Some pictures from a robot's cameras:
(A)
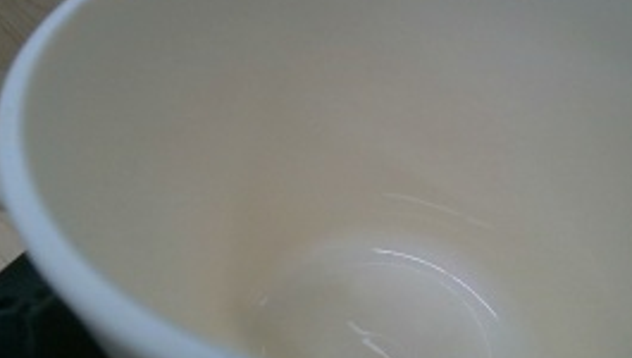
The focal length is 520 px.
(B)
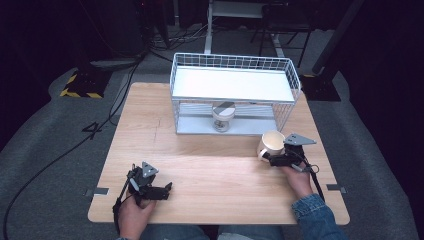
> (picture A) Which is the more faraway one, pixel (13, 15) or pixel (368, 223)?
pixel (13, 15)
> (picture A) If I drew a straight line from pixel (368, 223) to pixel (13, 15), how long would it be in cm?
20.5 cm
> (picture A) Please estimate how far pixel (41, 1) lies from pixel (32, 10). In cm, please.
0.9 cm
